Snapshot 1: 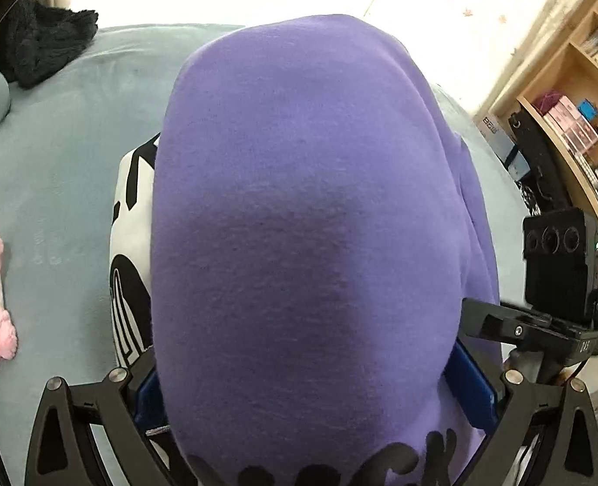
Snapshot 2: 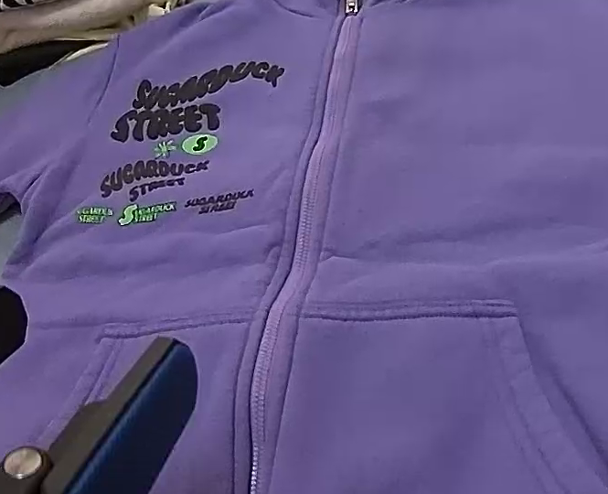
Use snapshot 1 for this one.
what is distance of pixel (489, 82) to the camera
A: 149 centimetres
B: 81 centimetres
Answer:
B
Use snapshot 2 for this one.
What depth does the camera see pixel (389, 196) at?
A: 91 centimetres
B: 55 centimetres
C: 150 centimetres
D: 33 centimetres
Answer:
D
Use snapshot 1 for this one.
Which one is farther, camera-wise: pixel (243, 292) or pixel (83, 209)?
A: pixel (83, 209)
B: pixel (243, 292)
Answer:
A
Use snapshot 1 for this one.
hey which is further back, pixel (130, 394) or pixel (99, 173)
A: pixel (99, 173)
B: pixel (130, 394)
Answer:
A
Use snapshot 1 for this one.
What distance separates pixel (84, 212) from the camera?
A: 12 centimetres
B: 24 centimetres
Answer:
B
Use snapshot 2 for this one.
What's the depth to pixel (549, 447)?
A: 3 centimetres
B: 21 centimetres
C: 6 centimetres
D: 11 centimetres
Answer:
B
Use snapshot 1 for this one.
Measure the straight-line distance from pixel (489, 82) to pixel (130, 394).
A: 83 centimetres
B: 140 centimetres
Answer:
B
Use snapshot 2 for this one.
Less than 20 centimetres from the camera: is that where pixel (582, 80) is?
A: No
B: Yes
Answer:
A
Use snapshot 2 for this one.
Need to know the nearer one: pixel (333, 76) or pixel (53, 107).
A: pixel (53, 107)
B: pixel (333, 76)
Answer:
B
